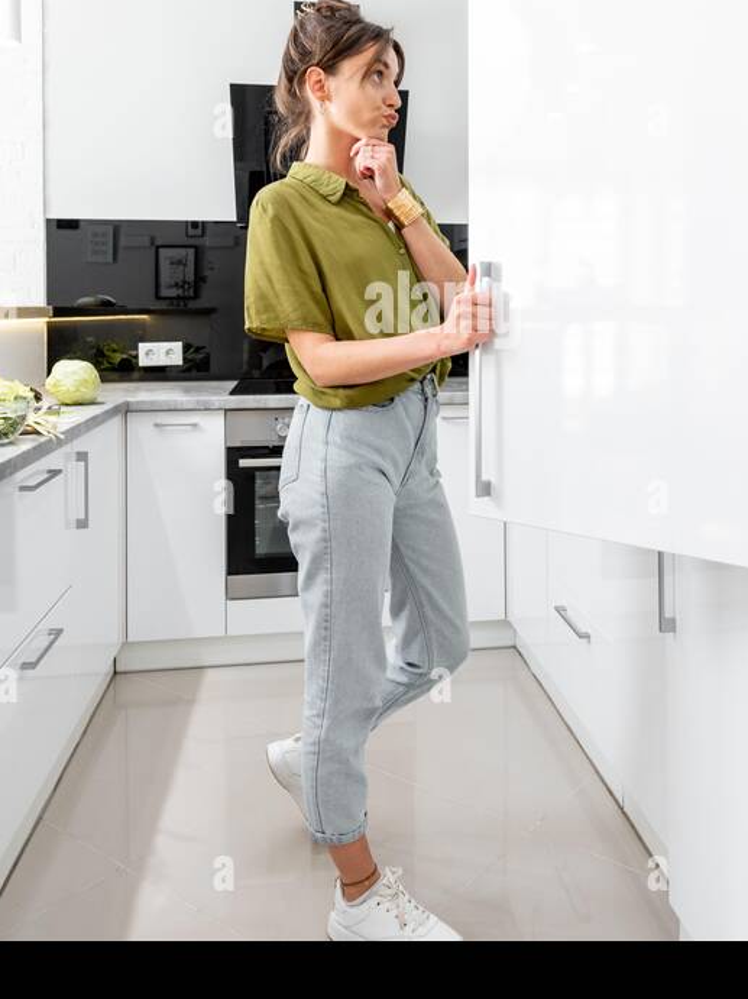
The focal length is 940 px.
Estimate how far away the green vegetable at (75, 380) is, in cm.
303.0
